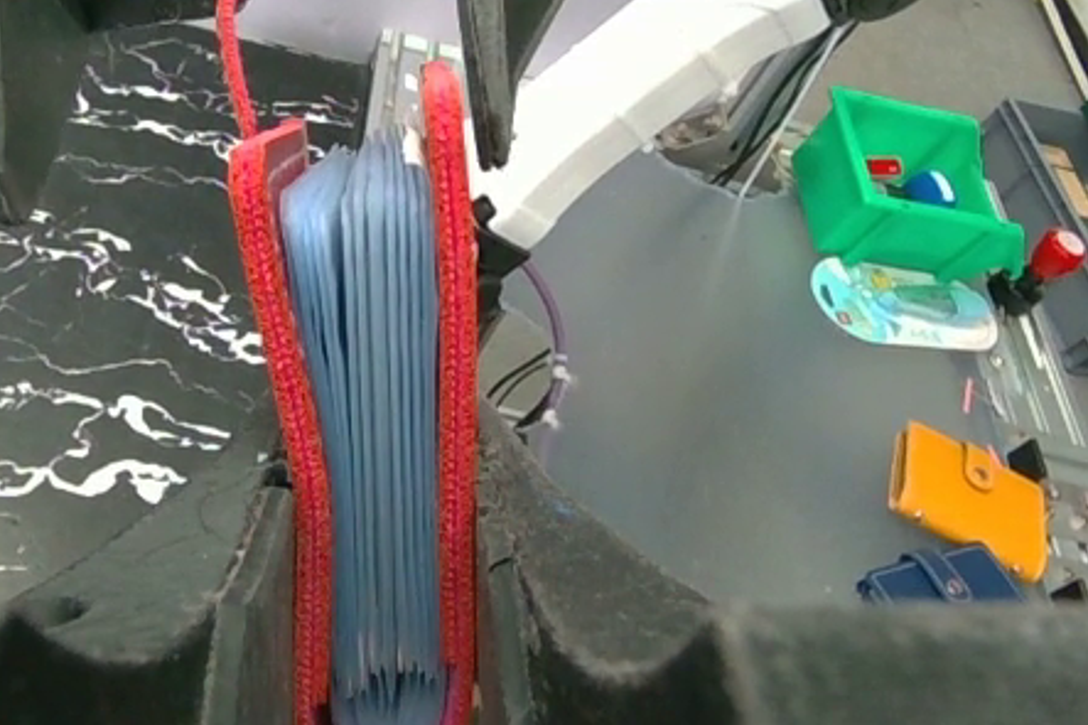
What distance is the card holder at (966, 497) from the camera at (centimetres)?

~72.0 cm.

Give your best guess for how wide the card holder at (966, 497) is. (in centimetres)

~11.3 cm.

